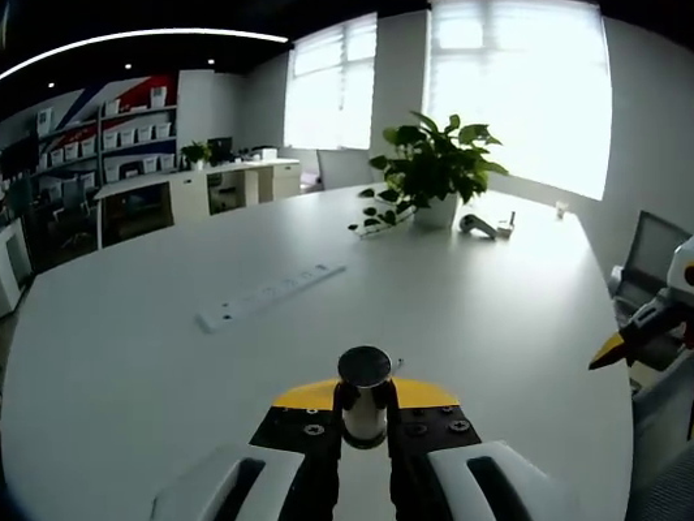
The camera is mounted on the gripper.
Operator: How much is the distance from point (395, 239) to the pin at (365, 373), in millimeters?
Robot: 642mm
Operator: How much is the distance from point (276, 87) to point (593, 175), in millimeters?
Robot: 4351mm
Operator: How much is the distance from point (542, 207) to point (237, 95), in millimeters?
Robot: 5218mm
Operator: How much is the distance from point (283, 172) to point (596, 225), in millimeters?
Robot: 3149mm
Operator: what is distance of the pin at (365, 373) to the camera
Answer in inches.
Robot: 3.7in
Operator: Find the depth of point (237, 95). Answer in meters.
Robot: 4.297m
